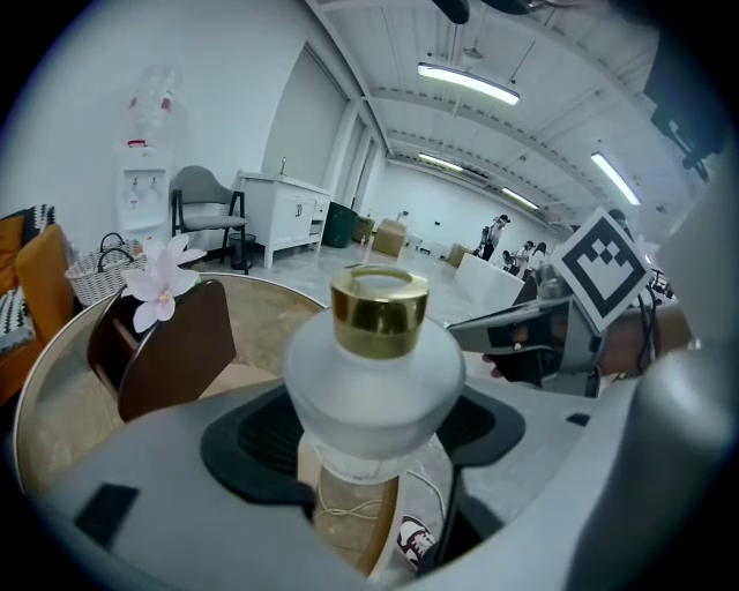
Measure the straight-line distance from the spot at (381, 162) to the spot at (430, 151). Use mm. 1508 mm.
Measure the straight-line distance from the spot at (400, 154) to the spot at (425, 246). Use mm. 3173 mm.
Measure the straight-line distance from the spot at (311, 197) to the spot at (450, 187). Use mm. 5046 mm.
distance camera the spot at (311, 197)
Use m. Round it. 1.64 m.
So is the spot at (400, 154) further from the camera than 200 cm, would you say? Yes.
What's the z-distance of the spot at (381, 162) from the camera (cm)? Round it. 455 cm.
